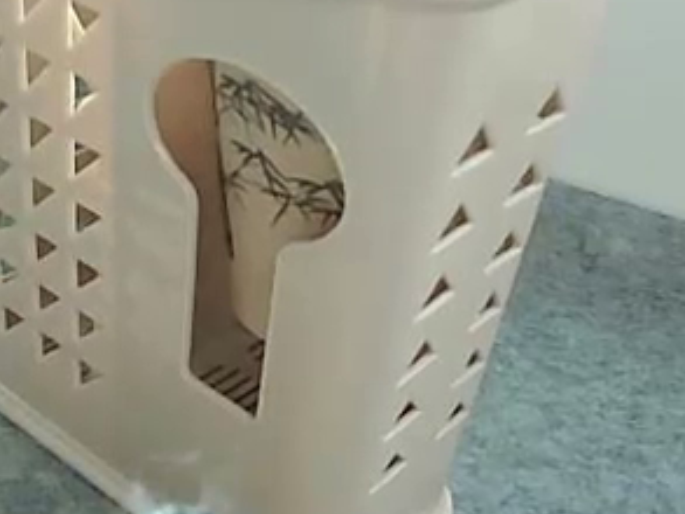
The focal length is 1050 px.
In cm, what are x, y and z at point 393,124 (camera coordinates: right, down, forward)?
(0.8, -2.2, 17.9)

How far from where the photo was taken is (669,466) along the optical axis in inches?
12.69

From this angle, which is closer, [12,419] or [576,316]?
[12,419]

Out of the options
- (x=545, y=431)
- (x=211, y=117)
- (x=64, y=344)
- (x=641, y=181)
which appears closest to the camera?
(x=211, y=117)

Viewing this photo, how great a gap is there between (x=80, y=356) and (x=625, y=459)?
0.167m

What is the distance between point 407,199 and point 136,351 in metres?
0.091

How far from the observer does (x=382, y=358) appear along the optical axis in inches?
8.19

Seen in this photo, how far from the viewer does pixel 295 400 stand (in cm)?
21.7

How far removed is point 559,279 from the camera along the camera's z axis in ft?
1.332

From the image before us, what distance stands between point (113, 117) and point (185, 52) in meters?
0.030

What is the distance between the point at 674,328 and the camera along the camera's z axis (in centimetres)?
38.8

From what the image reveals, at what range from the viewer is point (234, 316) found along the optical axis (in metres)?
0.234

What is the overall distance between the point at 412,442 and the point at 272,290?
57 millimetres

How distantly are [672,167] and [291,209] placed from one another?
0.964 ft

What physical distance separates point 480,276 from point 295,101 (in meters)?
0.061

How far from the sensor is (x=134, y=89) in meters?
0.210

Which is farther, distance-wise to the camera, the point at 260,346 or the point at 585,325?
the point at 585,325

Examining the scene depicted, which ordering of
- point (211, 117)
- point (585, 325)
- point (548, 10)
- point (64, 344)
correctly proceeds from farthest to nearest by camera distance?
point (585, 325), point (64, 344), point (211, 117), point (548, 10)

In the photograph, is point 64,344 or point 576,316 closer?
point 64,344

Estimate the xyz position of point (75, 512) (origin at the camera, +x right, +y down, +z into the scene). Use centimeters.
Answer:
(-7.0, 6.7, 26.9)

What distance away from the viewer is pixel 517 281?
0.400m

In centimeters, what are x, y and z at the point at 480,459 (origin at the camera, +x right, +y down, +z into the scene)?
(4.1, 6.0, 31.2)

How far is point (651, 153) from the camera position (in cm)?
45.6
